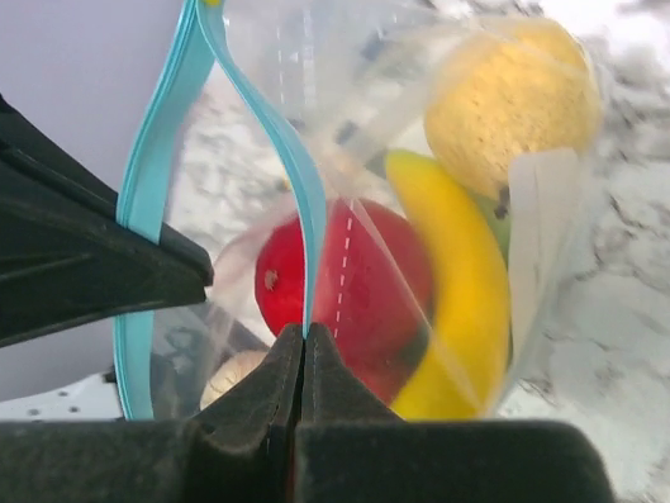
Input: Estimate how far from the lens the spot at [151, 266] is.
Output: 15cm.
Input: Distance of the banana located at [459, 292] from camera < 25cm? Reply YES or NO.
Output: YES.
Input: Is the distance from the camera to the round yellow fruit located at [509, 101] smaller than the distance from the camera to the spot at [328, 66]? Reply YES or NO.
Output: YES.
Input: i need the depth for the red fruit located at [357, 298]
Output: 18cm.
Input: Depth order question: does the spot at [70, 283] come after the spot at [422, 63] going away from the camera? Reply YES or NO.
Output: NO.
